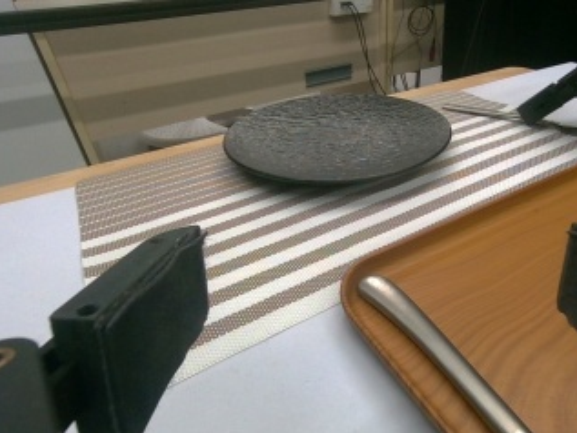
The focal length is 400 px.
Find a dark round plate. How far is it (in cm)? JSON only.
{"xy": [343, 139], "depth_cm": 38.2}
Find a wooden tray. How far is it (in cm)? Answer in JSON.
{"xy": [475, 268], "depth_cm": 22.8}
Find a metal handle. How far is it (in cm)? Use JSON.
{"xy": [384, 295], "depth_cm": 20.7}
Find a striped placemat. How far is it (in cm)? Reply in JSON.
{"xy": [288, 231], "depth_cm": 27.0}
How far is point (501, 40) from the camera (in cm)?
141.3
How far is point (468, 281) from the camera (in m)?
0.22
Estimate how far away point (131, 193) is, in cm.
32.6
